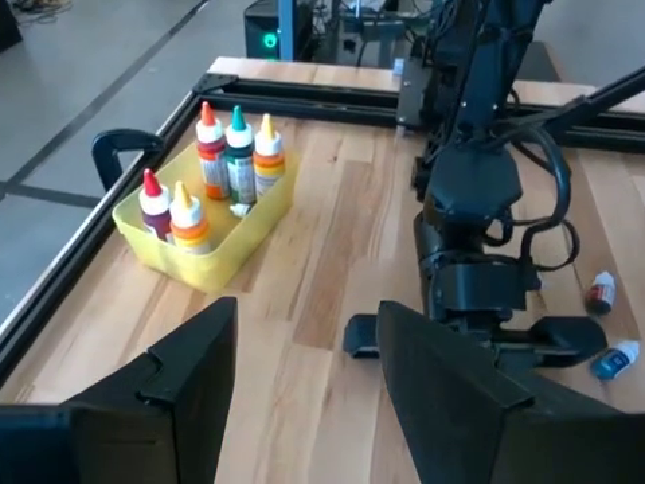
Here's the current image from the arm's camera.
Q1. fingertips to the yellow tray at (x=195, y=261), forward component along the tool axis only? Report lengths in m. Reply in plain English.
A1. About 0.276 m.

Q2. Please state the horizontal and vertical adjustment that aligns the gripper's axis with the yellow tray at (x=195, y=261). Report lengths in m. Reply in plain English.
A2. It's 0.085 m to the left and 0.095 m down.

